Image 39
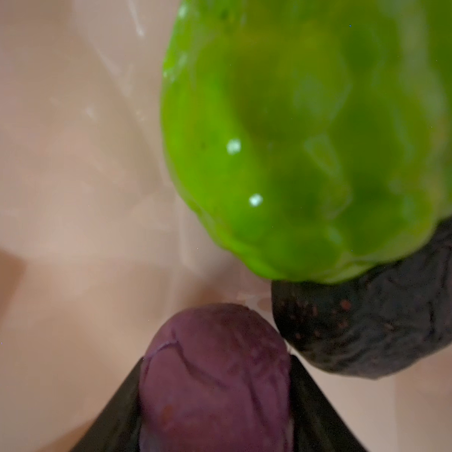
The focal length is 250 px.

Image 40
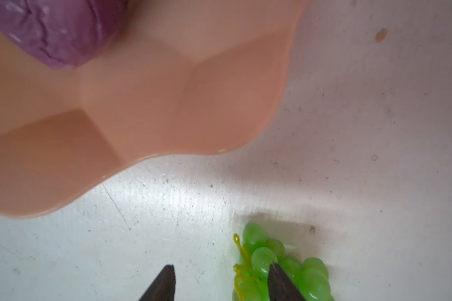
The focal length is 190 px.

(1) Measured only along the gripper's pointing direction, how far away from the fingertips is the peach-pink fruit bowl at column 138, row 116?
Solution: 3.4 centimeters
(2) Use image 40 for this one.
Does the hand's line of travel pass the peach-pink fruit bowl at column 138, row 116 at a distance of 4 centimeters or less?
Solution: no
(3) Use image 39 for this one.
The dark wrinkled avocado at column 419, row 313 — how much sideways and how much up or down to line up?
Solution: right by 5.7 centimeters / up by 3.5 centimeters
